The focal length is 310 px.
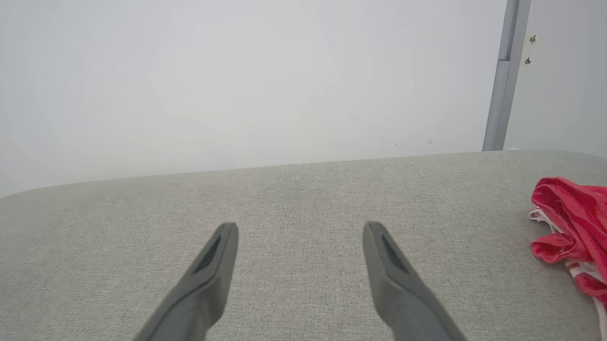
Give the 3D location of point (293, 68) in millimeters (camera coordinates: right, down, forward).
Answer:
(-19, -194, 589)

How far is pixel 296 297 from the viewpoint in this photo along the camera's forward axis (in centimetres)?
24.9

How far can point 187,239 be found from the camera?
0.333 meters

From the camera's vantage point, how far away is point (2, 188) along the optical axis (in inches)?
26.64

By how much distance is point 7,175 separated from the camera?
663 millimetres

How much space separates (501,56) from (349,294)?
0.577 metres

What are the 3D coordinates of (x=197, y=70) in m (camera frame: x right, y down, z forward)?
(-0.197, -0.187, 0.574)

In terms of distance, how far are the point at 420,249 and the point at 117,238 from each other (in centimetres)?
33.9

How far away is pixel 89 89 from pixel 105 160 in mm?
154

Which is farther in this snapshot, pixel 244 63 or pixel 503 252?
pixel 244 63

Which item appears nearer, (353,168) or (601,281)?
(601,281)

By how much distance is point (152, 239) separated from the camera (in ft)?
1.137

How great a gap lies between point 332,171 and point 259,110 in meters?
0.259

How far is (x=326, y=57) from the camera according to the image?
580 mm

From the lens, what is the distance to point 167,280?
283mm

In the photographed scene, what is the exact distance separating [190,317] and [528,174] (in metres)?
0.424

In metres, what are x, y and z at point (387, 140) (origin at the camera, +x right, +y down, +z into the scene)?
(0.174, -0.062, 0.646)

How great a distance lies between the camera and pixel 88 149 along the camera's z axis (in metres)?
0.639

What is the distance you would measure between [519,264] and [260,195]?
277 mm

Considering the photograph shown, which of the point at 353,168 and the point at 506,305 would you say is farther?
the point at 353,168

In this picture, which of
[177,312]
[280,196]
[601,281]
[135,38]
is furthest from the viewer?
[135,38]

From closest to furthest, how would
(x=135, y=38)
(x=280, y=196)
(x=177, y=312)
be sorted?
(x=177, y=312) → (x=280, y=196) → (x=135, y=38)

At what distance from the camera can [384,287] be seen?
0.273ft
